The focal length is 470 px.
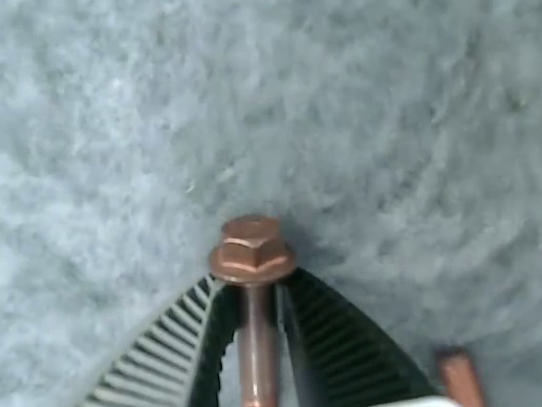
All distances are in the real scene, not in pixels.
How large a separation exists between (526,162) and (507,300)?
0.118 feet

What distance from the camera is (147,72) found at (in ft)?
0.336

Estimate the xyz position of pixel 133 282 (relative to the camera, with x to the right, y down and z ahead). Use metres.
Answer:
(-0.034, 0.020, 0.118)

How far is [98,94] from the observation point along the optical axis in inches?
4.11

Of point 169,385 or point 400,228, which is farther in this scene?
point 400,228

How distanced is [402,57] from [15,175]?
0.090m

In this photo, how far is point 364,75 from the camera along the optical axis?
0.333 ft

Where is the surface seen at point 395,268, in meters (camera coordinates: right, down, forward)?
(0.031, 0.016, 0.115)

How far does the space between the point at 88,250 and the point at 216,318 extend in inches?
1.50

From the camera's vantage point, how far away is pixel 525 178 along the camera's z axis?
108 millimetres

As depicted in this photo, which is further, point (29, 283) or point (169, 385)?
point (29, 283)

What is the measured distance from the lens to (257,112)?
104mm

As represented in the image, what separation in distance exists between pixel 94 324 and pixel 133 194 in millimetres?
37

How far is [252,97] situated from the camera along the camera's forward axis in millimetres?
103

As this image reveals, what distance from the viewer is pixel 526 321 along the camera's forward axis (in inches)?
4.70

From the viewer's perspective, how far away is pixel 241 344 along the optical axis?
0.118 metres

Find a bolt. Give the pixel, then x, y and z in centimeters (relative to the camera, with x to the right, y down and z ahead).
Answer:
[251,253], at (-0.4, 1.1, 10.5)
